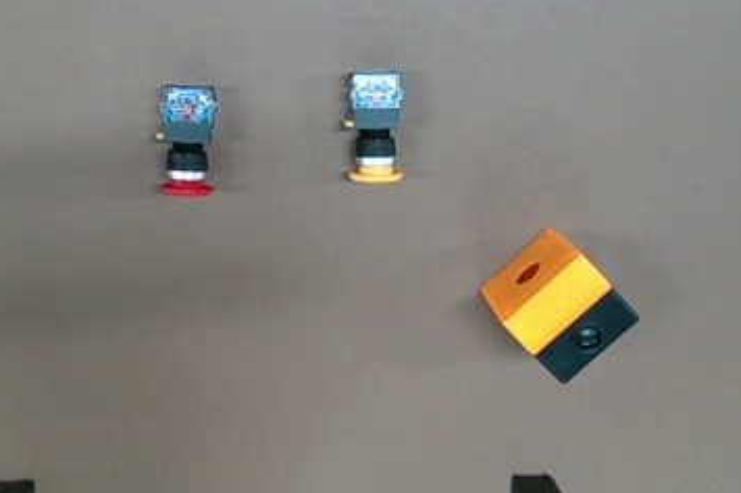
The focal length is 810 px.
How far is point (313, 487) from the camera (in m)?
0.655
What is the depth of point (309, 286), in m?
0.616
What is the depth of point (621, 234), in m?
0.614
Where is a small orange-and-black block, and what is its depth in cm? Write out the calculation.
Pixel: (552, 298)
Endpoints: (516, 258), (598, 350)
Apparent span = √((598 - 516)² + (350 - 258)²) = 123 px
Real span ≈ 8.8 cm
Distance = focal length · real span / apparent span = 810 · 8.8 / 123 = 58.0 cm
